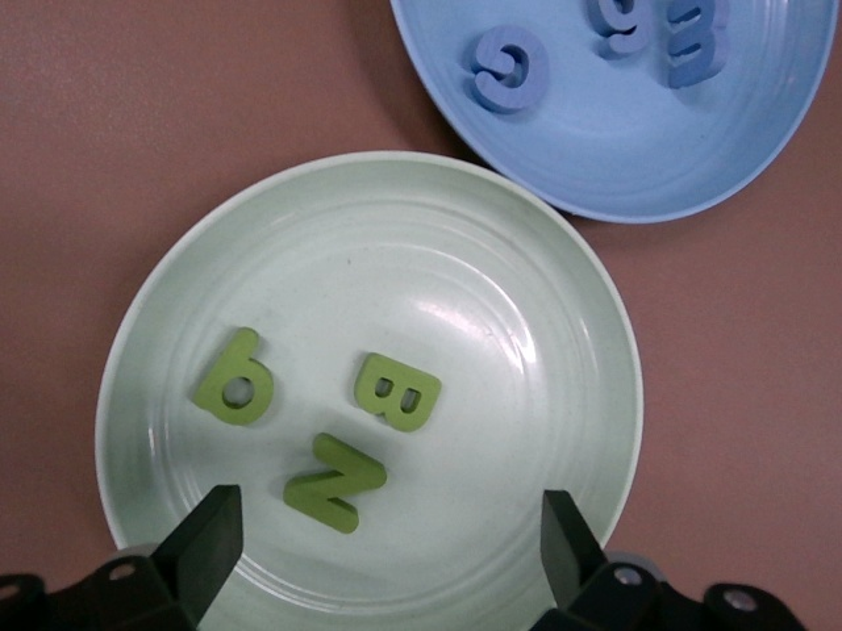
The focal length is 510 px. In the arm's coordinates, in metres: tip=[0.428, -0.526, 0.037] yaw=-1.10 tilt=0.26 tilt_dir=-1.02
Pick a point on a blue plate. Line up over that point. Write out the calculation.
Blue plate: at (615, 145)
Going straight down, the gripper lands at: (376, 478)
Gap right in the image ≈ 0.108 m
Gap up in the image ≈ 0.133 m
Image right, in the arm's axes = (cos(yaw), sin(yaw)) = (cos(-1.10), sin(-1.10)) = (0.454, -0.891)
Image up, in the arm's axes = (-sin(yaw), cos(yaw)) = (0.891, 0.454)
Move = gap right · image right + gap up · image up = 0.108 · (0.454, -0.891) + 0.133 · (0.891, 0.454) = (0.168, -0.036) m
Target = tip + move = (0.428, -0.526) + (0.168, -0.036) = (0.596, -0.562) m
Length of the move = √(0.168² + (-0.036)²) = 0.172 m
Already lined up (within 0.02 m)? 0.172 ≥ 0.02, so no
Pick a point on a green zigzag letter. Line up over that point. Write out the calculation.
Green zigzag letter: at (313, 496)
Going straight down, the gripper lands at: (376, 478)
Gap right in the image ≈ -0.024 m
Gap up in the image ≈ -0.005 m
Image right, in the arm's axes = (cos(yaw), sin(yaw)) = (cos(-1.10), sin(-1.10)) = (0.454, -0.891)
Image up, in the arm's axes = (-sin(yaw), cos(yaw)) = (0.891, 0.454)
Move = gap right · image right + gap up · image up = -0.024 · (0.454, -0.891) + (-0.005) · (0.891, 0.454) = (-0.015, 0.019) m
Target = tip + move = (0.428, -0.526) + (-0.015, 0.019) = (0.413, -0.507) m
Length of the move = √((-0.015)² + 0.019²) = 0.024 m
Already lined up (within 0.02 m)? 0.024 ≥ 0.02, so no
